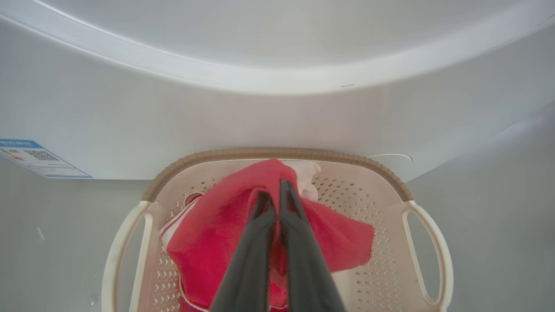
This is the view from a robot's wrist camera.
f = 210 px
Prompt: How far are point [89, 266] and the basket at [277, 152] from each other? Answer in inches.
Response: 12.4

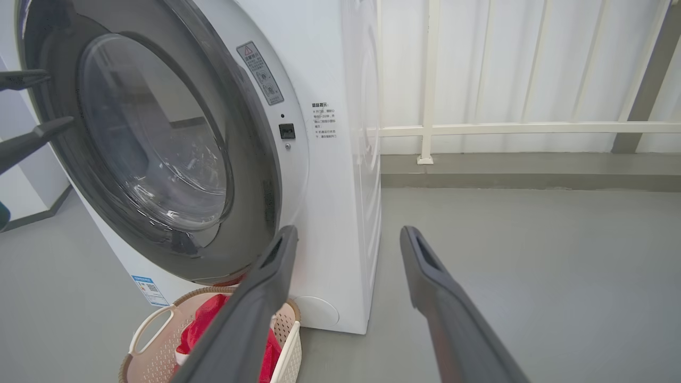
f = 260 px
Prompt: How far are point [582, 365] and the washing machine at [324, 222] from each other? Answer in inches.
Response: 23.0

